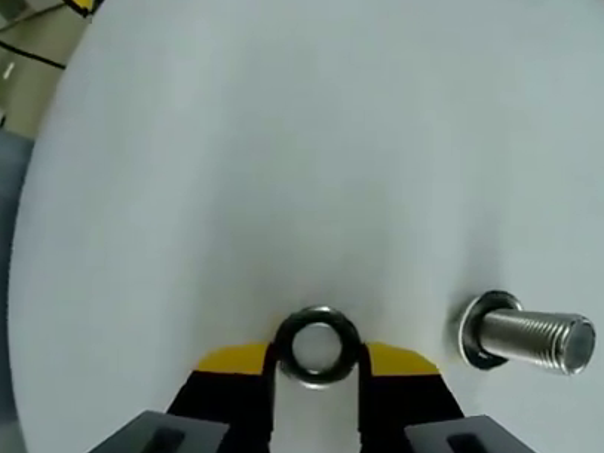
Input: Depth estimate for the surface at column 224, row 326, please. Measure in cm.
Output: 12.7 centimeters
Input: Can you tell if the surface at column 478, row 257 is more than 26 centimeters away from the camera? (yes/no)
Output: no
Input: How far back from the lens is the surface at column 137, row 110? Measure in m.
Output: 0.147 meters
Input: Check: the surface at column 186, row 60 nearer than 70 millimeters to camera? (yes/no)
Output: no
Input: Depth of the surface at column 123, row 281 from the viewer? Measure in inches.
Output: 5.2 inches
